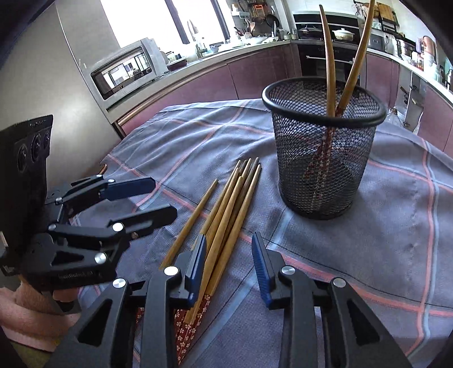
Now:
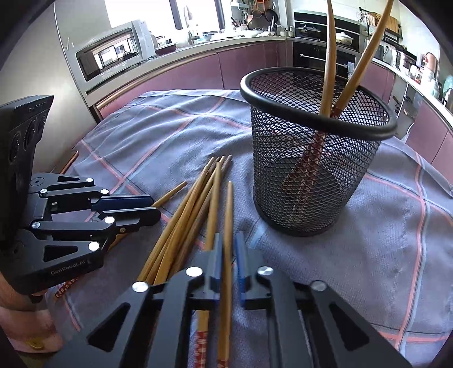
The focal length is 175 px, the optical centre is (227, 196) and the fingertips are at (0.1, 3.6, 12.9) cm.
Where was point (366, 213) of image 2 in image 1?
[378, 196]
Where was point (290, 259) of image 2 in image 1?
[314, 239]
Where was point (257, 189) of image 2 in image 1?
[282, 183]
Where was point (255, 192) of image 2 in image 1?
[281, 186]
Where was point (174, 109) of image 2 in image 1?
[198, 121]
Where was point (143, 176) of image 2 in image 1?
[178, 181]
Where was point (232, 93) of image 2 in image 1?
[249, 103]
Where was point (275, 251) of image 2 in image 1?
[302, 232]
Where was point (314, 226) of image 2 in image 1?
[333, 209]
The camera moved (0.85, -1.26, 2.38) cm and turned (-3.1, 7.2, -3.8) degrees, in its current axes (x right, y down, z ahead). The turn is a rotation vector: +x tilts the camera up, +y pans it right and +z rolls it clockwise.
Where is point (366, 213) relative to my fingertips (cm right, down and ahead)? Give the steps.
Match in image 1: (378, 196)
Lens distortion: too large to triangulate
Estimated depth ≈ 11.9 cm
Right of the camera ≈ 12.5 cm
Down from the camera ≈ 1.6 cm
From the fingertips = (right, down, depth) - fingertips = (12.5, 1.6, 11.9) - (0.1, 3.6, 12.9) = (12.4, -2.0, -1.0) cm
Between the fingers? no
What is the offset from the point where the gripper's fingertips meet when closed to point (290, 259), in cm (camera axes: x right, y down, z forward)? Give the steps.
Match in image 1: (314, 239)
Lens distortion: large, but it has little effect on this depth
With the camera's turn undone = (314, 239) rotated by (3.1, -7.2, 3.8) degrees = (285, 232)
Shift in y = 232 - 259 = -27 px
Pixels from centre = 232 - 196 = 36 px
Depth = (focal length · move down - pixels from centre · move ahead) / shift = (175 · (-1.26) - 36 · 2.38) / (-27) = (-220.5 - 85.68) / (-27) = -306.18 / (-27) = 11.3 cm
Right of the camera ≈ 4.5 cm
Down from the camera ≈ 4.5 cm
From the fingertips = (right, down, depth) - fingertips = (4.5, 4.5, 11.3) - (0.1, 3.6, 12.9) = (4.4, 0.9, -1.6) cm
Between the fingers? maybe
